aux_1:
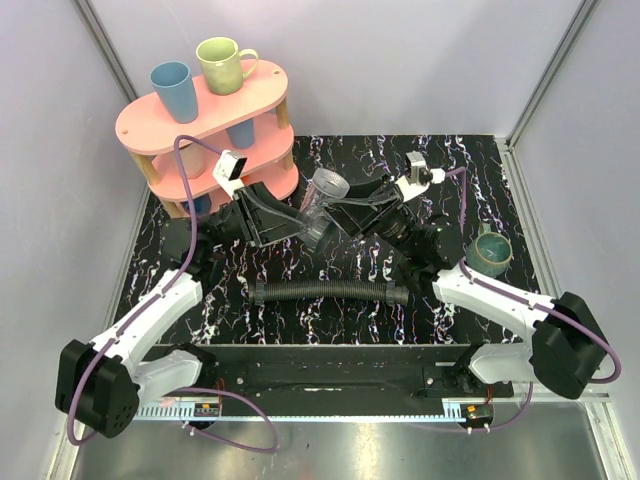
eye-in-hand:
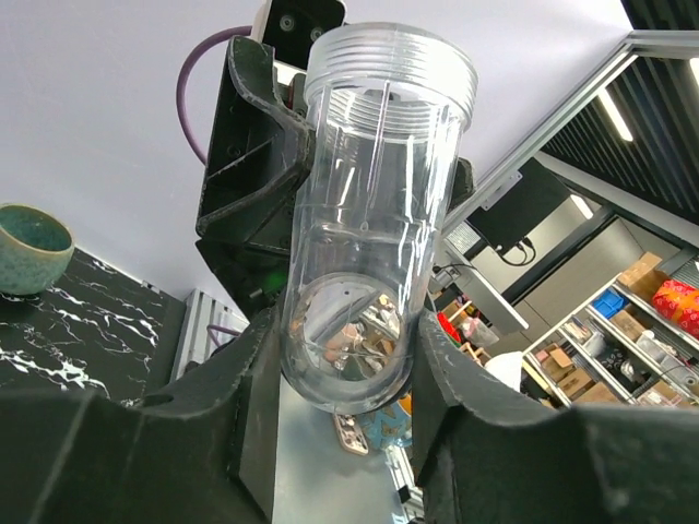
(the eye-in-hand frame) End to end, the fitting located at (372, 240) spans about 116 mm.
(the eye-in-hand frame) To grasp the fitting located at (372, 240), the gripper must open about 47 mm.
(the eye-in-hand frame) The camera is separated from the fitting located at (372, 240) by 129 mm.
